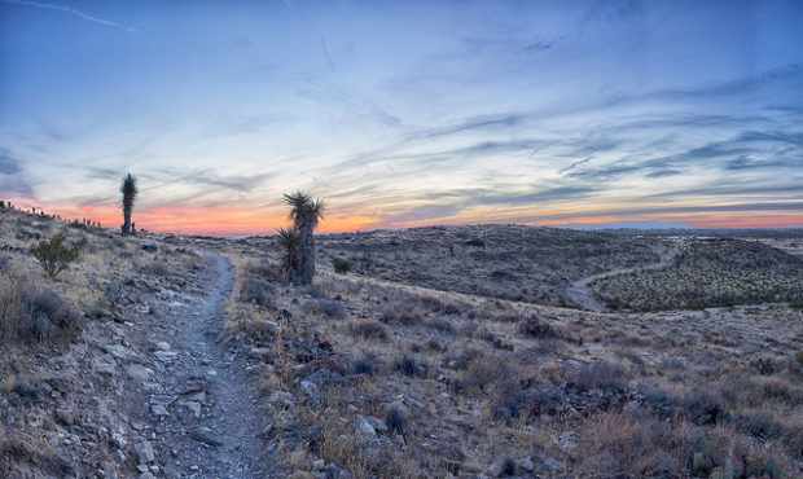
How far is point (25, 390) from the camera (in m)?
4.754
